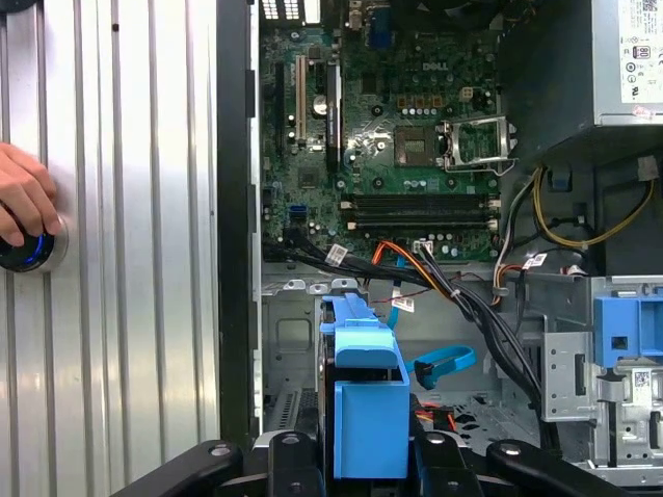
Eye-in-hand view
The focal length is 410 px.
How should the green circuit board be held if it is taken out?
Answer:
By its edges
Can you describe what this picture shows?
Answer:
A gripper holds a blue plastic part over an open Dell computer case with its circuit board and cables exposed, while a hand rests on a dark round object on a ridged metal surface at the left.
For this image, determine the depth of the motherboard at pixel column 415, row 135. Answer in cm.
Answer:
Looking through the camera, the motherboard at pixel column 415, row 135 is about 42.4 cm away.
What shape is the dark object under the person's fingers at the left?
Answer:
Round
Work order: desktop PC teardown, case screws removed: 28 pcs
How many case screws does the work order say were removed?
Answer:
28 pcs
